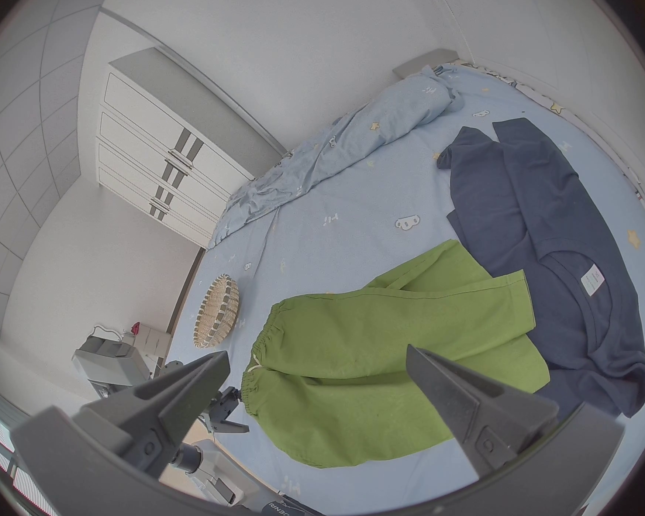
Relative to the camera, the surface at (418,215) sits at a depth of 36.6 centimeters.
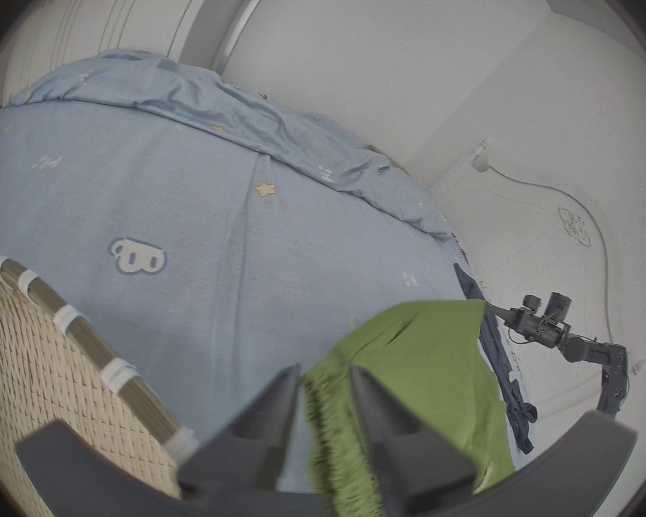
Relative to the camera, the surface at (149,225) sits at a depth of 14.1 centimeters.
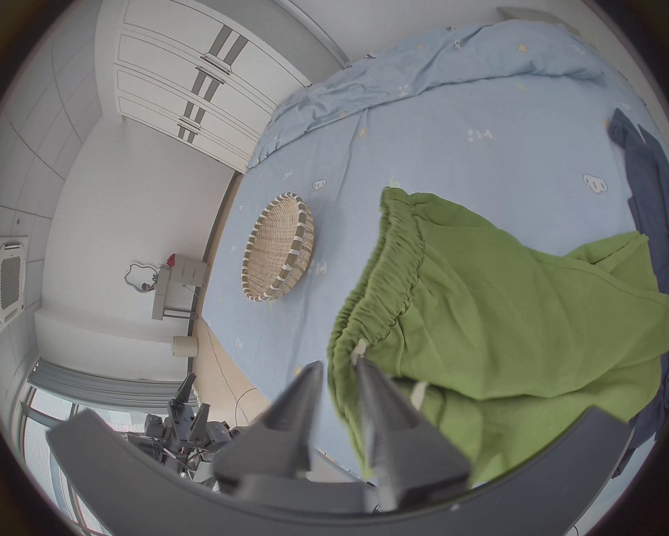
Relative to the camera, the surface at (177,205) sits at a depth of 219.2 centimeters.
